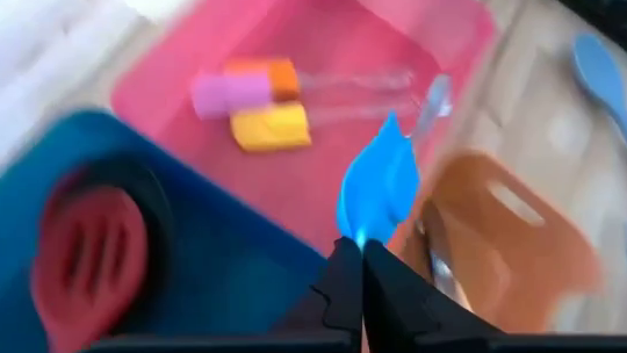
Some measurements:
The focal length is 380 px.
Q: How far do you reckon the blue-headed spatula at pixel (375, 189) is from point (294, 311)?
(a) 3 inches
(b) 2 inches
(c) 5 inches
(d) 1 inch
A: b
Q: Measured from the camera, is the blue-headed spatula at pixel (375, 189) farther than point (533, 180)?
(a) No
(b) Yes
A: a
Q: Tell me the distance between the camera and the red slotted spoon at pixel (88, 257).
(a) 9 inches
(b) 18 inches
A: a
